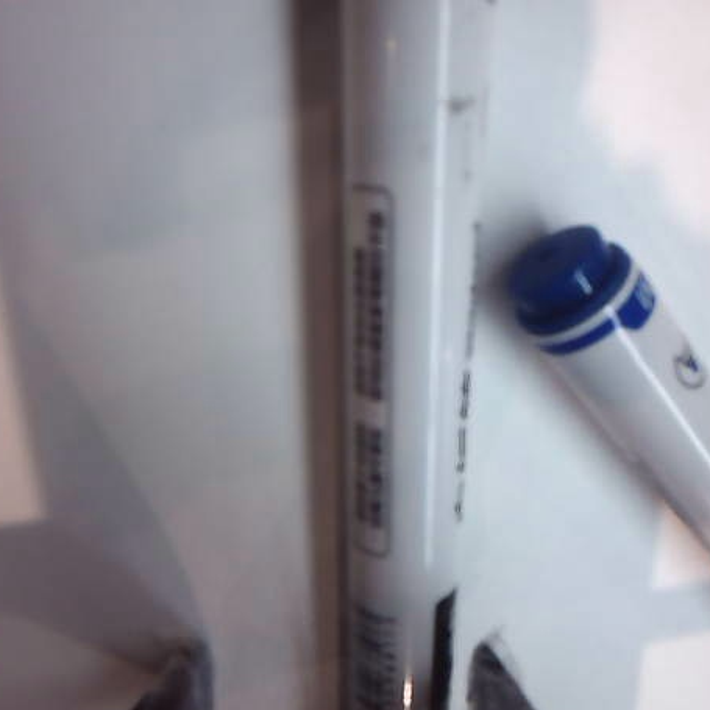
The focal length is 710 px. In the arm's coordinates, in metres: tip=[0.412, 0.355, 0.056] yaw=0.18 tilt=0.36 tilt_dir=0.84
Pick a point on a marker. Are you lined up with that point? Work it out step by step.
Marker: at (414, 66)
Spot straight below the gripper: (345, 648)
Gap right in the picture ≈ 0.006 m
Gap up in the picture ≈ 0.072 m
Picture right, in the arm's axes = (cos(yaw), sin(yaw)) = (cos(0.18), sin(0.18)) = (0.984, 0.179)
Picture up, in the arm's axes = (-sin(yaw), cos(yaw)) = (-0.179, 0.984)
Move = gap right * picture right + gap up * picture up = 0.006 * (0.984, 0.179) + 0.072 * (-0.179, 0.984) = (-0.007, 0.072) m
Target = tip + move = (0.412, 0.355) + (-0.007, 0.072) = (0.405, 0.427) m
Length of the move = sqrt((-0.007)^2 + 0.072^2) = 0.072 m
Lined up (within 0.02 m)? 0.072 >= 0.02, so no
